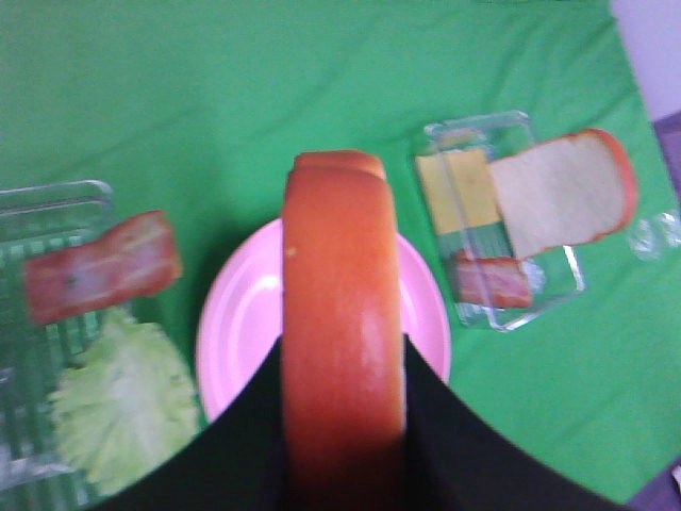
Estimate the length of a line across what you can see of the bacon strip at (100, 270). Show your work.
Physical span ≈ 4.3 cm
Edge pixels: (91, 241), (112, 305)
Apparent span = √((112 − 91)² + (305 − 241)²) = 67 px
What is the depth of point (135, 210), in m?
0.369
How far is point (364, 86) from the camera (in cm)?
50.4
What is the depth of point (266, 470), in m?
0.068
